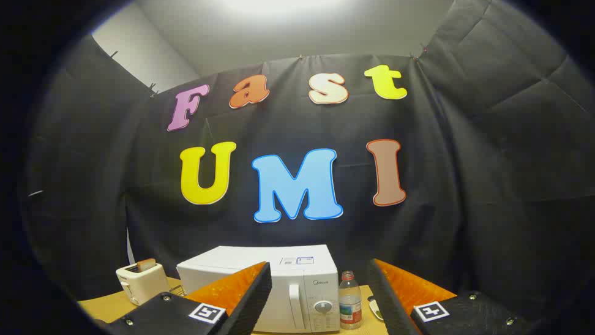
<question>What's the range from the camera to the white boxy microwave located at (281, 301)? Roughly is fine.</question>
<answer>Roughly 13 inches.</answer>
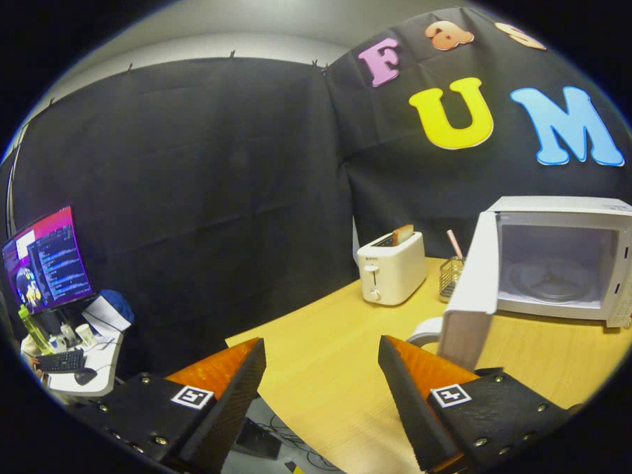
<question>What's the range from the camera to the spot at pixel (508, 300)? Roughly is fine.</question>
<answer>Roughly 12 inches.</answer>
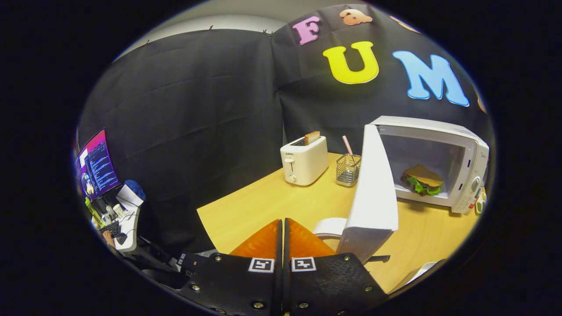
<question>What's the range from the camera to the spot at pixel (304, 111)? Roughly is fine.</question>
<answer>Roughly 35 inches.</answer>
